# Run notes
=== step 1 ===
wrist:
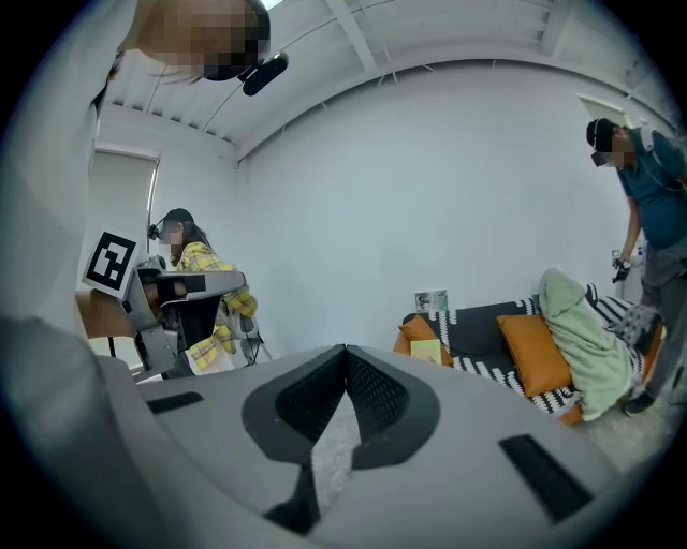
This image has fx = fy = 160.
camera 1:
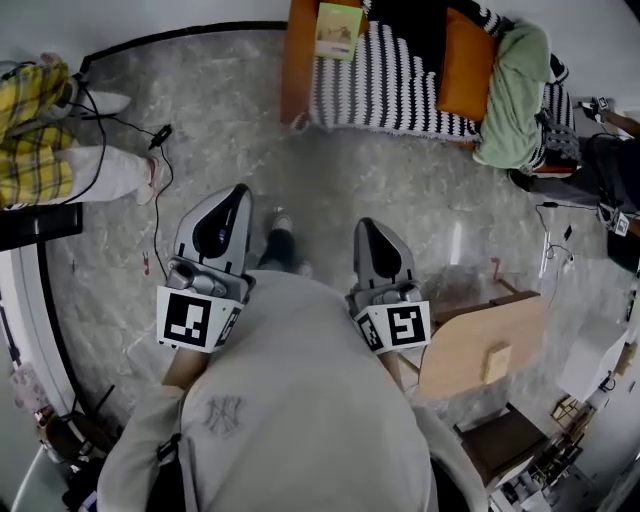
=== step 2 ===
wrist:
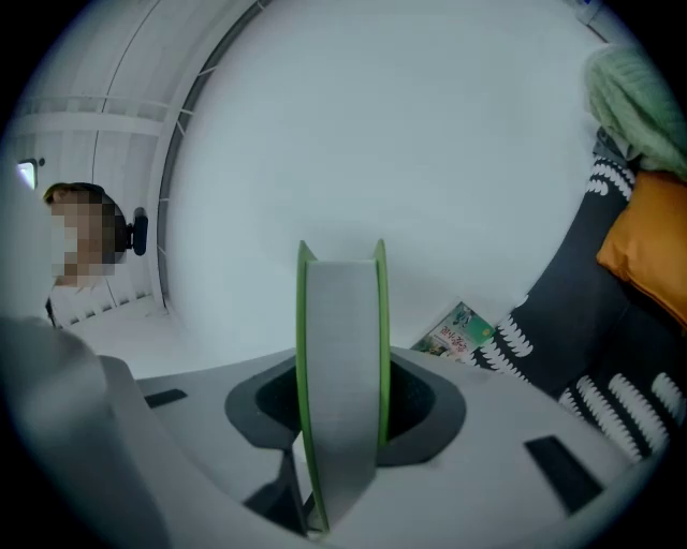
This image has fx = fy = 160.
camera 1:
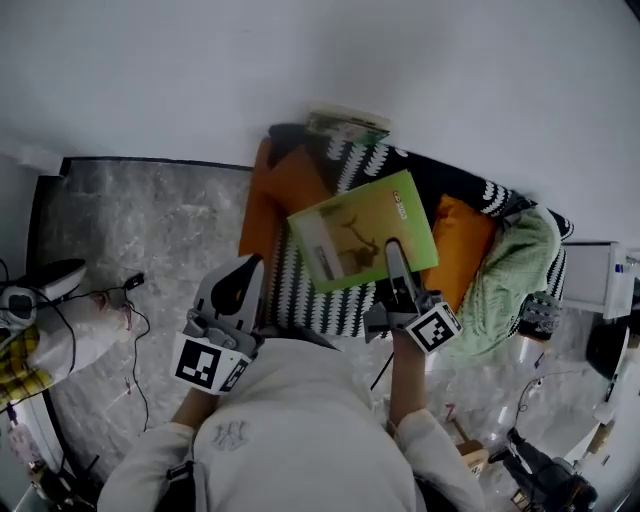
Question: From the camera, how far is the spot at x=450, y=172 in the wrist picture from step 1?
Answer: 0.89m from the camera.

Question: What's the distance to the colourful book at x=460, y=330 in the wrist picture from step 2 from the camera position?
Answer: The colourful book at x=460, y=330 in the wrist picture from step 2 sits about 0.34m away.

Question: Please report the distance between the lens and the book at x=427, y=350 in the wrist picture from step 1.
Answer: That's 0.73m.

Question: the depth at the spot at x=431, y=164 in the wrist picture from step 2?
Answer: Looks like 0.31m.

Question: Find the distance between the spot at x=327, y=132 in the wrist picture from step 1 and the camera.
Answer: That's 1.25m.

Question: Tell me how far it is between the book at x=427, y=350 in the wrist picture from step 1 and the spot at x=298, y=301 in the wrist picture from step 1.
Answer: Roughly 1.13m in a straight line.

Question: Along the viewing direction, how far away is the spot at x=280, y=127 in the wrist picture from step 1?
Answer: Somewhere near 1.35m.

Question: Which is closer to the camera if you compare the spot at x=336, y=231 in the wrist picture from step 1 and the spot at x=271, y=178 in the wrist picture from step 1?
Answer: Going with the spot at x=336, y=231 in the wrist picture from step 1.

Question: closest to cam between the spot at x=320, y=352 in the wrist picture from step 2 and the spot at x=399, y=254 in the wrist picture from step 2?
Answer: The nearer one is the spot at x=320, y=352 in the wrist picture from step 2.

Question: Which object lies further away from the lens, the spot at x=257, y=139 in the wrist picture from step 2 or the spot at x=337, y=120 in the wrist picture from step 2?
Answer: That would be the spot at x=257, y=139 in the wrist picture from step 2.

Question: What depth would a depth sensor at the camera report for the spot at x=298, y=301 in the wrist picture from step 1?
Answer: The camera is 1.46m from the spot at x=298, y=301 in the wrist picture from step 1.

